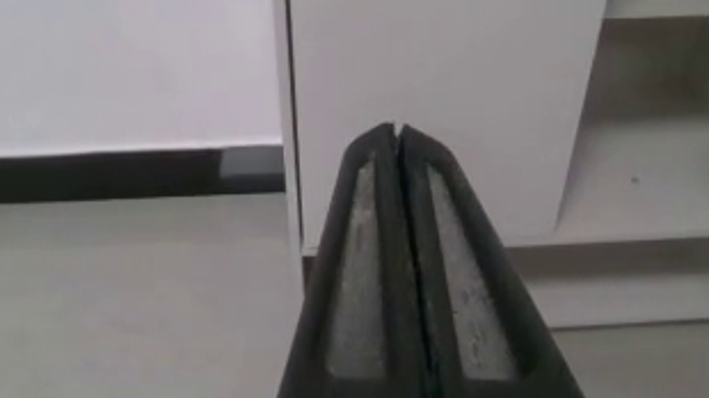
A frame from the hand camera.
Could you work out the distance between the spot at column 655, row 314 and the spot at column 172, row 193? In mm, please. 586 millimeters
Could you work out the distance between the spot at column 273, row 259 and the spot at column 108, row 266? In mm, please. 190 millimeters
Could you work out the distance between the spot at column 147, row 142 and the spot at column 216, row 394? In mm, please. 326 millimeters
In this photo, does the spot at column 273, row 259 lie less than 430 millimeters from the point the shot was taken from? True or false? False
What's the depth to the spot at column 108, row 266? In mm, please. 847 millimeters
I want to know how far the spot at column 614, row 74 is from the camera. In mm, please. 889 millimeters
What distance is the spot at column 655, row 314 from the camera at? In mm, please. 826 millimeters
